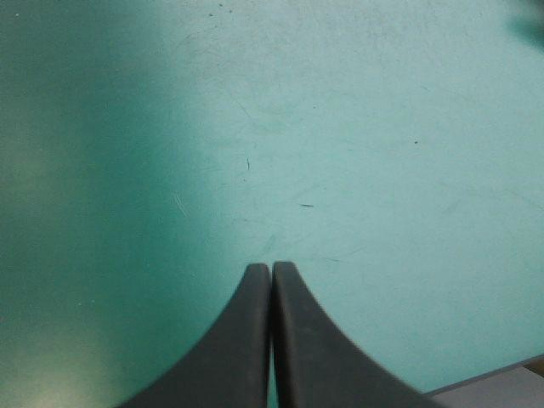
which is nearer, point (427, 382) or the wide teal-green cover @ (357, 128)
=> Point (427, 382).
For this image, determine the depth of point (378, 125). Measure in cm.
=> About 30.5 cm.
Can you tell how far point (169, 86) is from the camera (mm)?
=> About 309 mm.
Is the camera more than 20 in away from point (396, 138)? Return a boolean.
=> False
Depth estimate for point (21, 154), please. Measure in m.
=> About 0.286 m.
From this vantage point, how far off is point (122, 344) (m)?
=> About 0.247 m.
